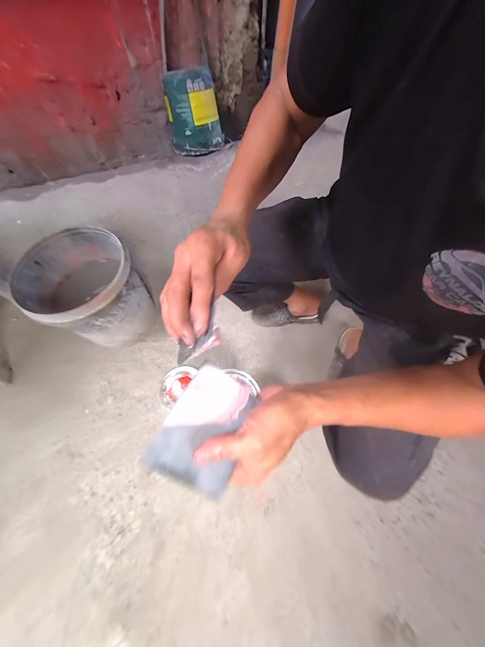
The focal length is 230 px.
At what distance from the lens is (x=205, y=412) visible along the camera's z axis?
252 millimetres

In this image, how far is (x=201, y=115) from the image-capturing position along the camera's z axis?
1139 mm

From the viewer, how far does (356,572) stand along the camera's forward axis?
58.8cm

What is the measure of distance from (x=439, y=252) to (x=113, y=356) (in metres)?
0.898

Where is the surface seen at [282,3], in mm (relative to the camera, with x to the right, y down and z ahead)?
(183, -1450, 1028)

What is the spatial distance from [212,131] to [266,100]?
114.6cm

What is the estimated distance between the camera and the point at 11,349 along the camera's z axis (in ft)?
2.616

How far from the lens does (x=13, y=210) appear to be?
1.043m

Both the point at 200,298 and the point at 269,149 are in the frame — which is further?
the point at 269,149

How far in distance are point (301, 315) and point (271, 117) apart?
594 millimetres

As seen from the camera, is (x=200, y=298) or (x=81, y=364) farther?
(x=81, y=364)

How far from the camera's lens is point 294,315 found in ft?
2.691

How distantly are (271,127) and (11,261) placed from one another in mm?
1209

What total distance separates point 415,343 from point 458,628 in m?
0.673

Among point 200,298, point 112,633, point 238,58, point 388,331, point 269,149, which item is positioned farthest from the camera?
point 238,58

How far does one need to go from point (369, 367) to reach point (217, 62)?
64.86 inches

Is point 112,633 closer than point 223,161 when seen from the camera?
Yes

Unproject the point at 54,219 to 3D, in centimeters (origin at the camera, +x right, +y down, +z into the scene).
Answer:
(-83.8, -46.4, 101.3)

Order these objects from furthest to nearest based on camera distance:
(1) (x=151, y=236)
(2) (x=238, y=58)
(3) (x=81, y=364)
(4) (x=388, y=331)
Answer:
1. (2) (x=238, y=58)
2. (1) (x=151, y=236)
3. (3) (x=81, y=364)
4. (4) (x=388, y=331)

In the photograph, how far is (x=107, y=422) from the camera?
719 mm

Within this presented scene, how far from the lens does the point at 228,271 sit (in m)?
0.243

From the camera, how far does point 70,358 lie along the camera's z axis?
2.599 feet

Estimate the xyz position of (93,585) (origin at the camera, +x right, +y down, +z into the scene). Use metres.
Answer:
(-0.370, 0.649, 0.563)
